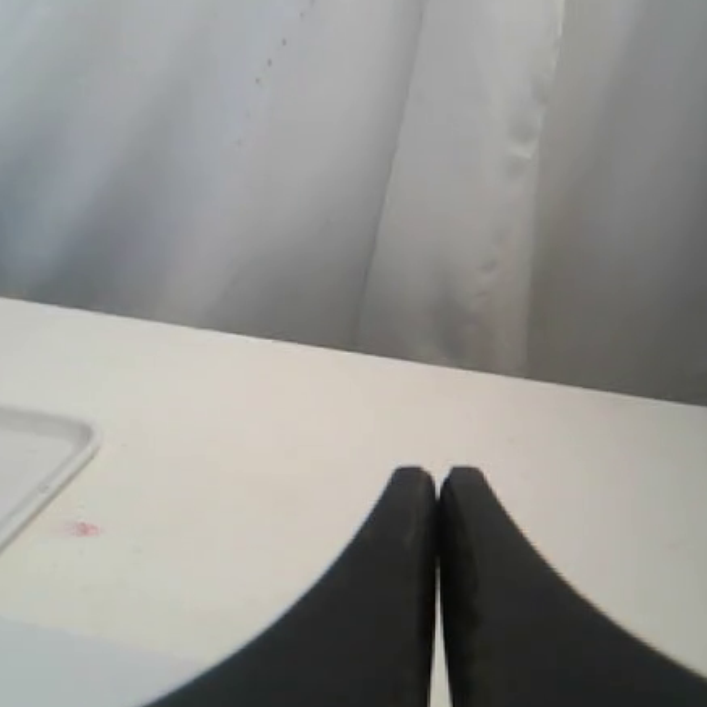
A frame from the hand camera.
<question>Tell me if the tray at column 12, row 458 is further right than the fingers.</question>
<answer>no</answer>
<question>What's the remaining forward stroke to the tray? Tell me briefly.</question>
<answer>Around 331 mm to go.</answer>
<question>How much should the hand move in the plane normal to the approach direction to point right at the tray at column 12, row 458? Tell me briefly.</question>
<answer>You'd move 246 mm left and 157 mm down.</answer>
